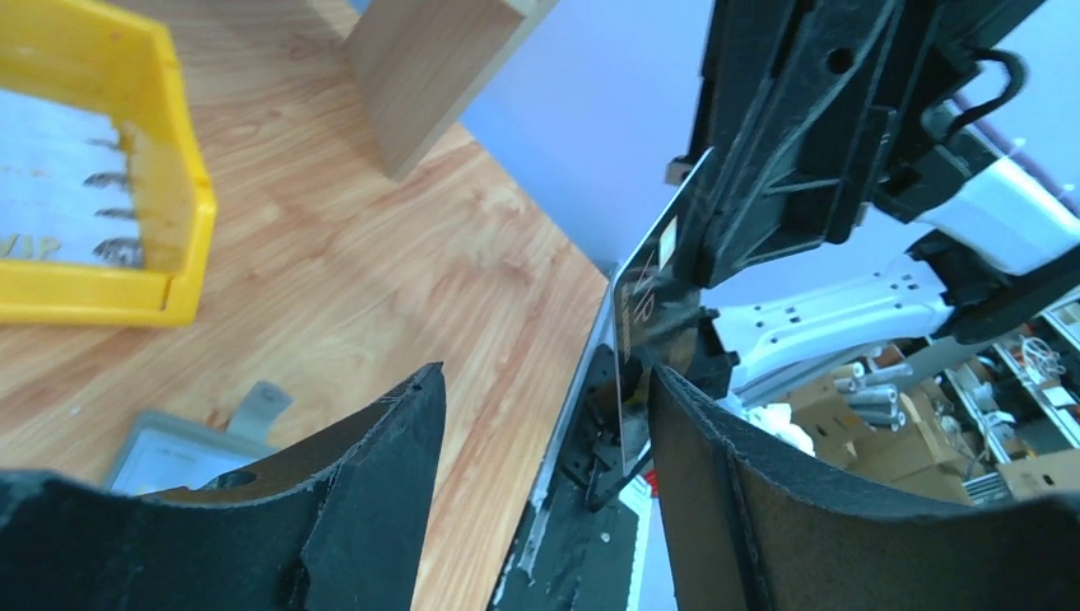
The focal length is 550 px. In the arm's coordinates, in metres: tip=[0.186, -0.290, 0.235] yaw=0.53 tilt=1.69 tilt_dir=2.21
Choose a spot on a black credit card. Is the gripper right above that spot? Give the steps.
Black credit card: at (643, 317)
Where the gripper would land: (236, 610)
Error right in the image ≈ 0.019 m
Error up in the image ≈ 0.018 m
Image right, in the arm's axes = (cos(yaw), sin(yaw)) = (cos(0.53), sin(0.53)) = (0.863, 0.506)
Image up, in the arm's axes = (-sin(yaw), cos(yaw)) = (-0.506, 0.863)
Move = error right × image right + error up × image up = 0.019 × (0.863, 0.506) + 0.018 × (-0.506, 0.863) = (0.007, 0.025) m
Goal = tip + move = (0.186, -0.290) + (0.007, 0.025) = (0.193, -0.265) m
Distance to move = √(0.007² + 0.025²) = 0.026 m
Lined up (within 0.02 m)? 0.026 ≥ 0.02, so no
